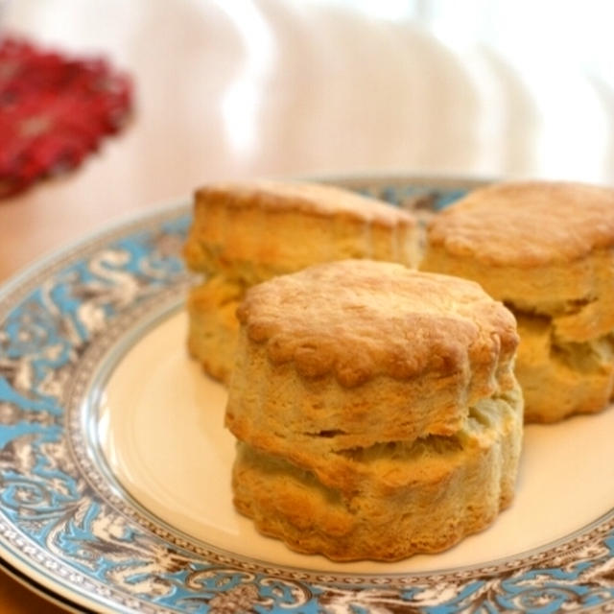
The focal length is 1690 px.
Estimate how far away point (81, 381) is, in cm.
43.0
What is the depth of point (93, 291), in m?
0.467
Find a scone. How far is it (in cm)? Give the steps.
Pixel: (372, 410)
Endpoints: (346, 260), (401, 556)
Size in pixels = √((401 − 346)² + (556 − 260)²) = 301 px
True size ≈ 6.4 cm
Distance from the camera = focal length × true size / size in pixels = 1690 × 6.4 / 301 = 35.9 cm
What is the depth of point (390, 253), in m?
0.426
